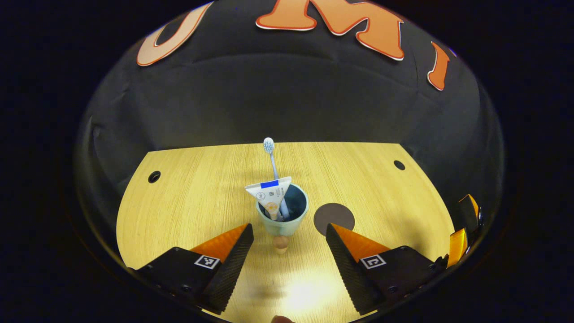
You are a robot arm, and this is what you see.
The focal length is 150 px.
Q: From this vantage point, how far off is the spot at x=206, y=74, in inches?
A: 9.5
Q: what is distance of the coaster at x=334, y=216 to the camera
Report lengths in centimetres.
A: 29.3
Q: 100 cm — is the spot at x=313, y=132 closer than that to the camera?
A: yes
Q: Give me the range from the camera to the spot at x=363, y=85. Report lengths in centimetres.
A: 30.6
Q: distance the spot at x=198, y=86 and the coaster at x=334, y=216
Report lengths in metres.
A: 0.493
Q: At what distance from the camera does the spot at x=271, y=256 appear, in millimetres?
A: 227
